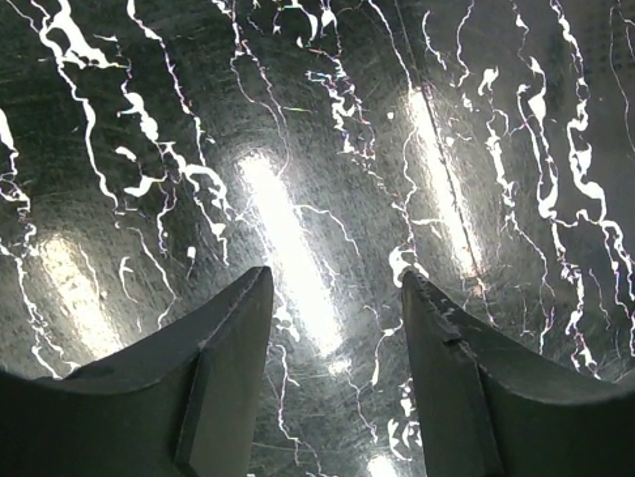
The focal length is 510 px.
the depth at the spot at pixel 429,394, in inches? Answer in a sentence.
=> From where the picture was taken, the spot at pixel 429,394 is about 4 inches away.
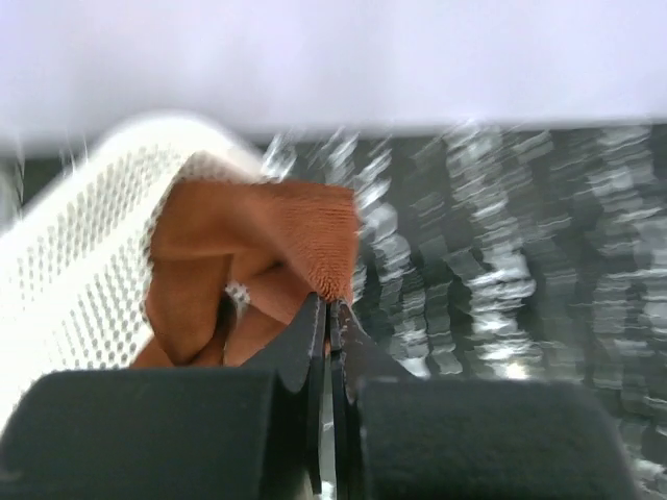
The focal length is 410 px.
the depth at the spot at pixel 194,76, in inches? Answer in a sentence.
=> From where the picture was taken, the spot at pixel 194,76 is about 14 inches away.
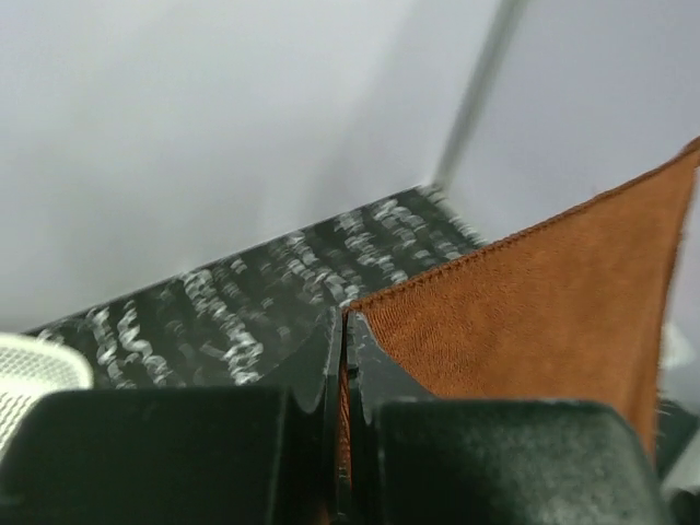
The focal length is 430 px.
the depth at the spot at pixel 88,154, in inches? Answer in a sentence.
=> From where the picture was taken, the spot at pixel 88,154 is about 21 inches away.
